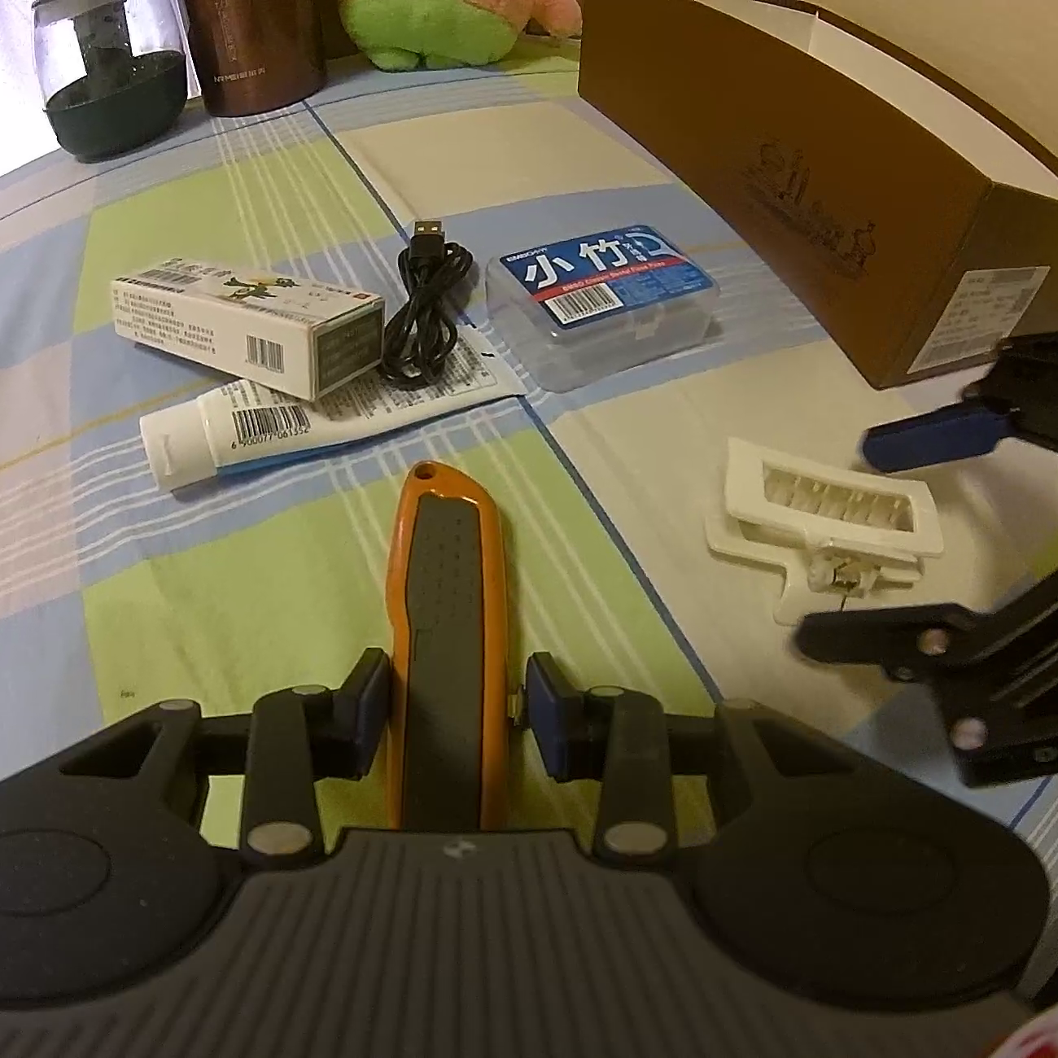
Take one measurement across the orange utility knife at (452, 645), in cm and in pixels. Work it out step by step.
Physical size ≈ 3.0 cm
Edges: (392, 646), (508, 645)
Size in the image = √((508 − 392)² + (646 − 645)²) = 116 px
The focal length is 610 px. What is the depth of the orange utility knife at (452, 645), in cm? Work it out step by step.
Distance from the camera = focal length × physical size / size in the image = 610 × 3.0 / 116 = 15.8 cm
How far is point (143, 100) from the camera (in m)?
0.343
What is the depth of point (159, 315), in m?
0.212
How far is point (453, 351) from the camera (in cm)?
23.5
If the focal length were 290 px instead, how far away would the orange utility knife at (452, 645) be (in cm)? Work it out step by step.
Distance from the camera = focal length × physical size / size in the image = 290 × 3.0 / 116 = 7.5 cm
